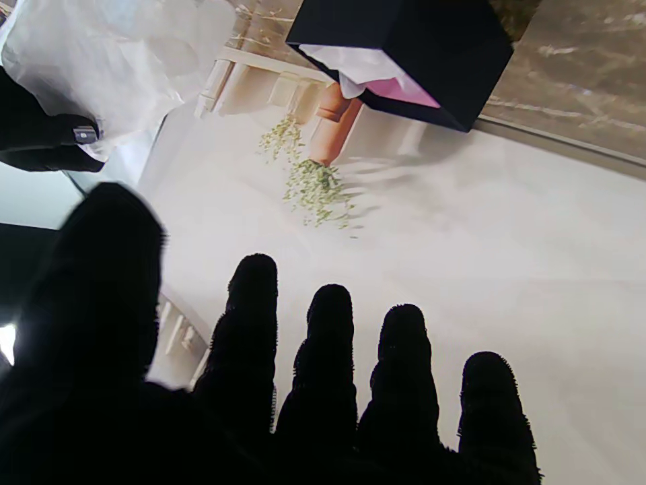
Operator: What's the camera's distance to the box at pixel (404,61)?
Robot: 25.1 cm
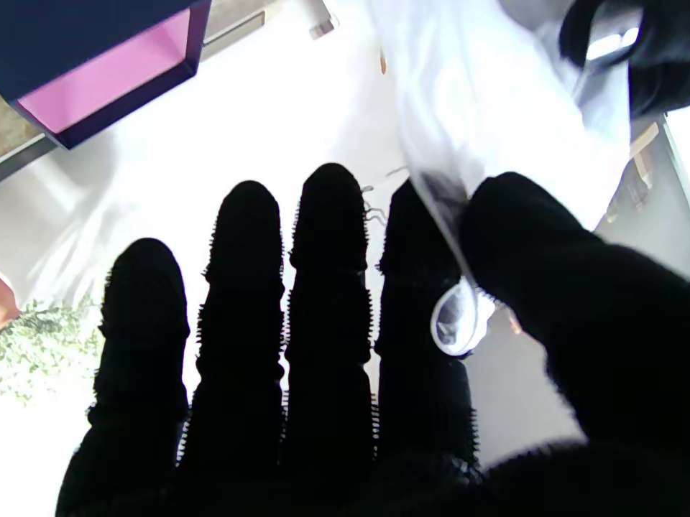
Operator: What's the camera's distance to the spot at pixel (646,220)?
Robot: 100.0 cm
